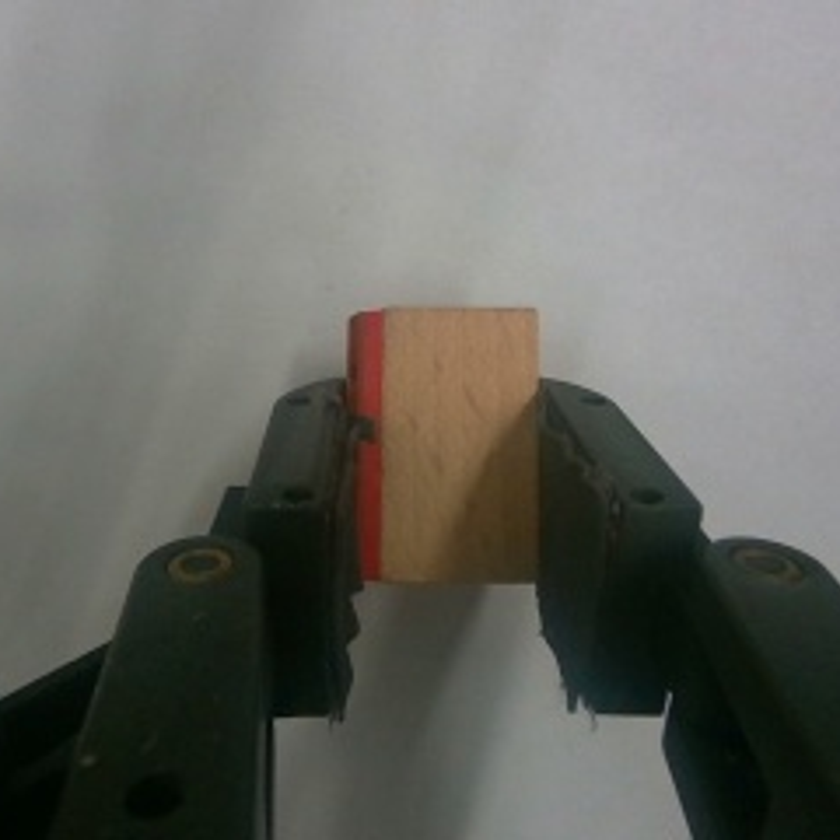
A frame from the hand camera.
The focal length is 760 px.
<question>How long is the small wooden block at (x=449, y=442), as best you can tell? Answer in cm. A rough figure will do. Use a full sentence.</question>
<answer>The longest measurement of the small wooden block at (x=449, y=442) is around 3cm.</answer>
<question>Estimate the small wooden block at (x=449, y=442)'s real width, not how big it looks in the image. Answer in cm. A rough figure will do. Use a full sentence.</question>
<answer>The width across the small wooden block at (x=449, y=442) works out to 2cm.</answer>
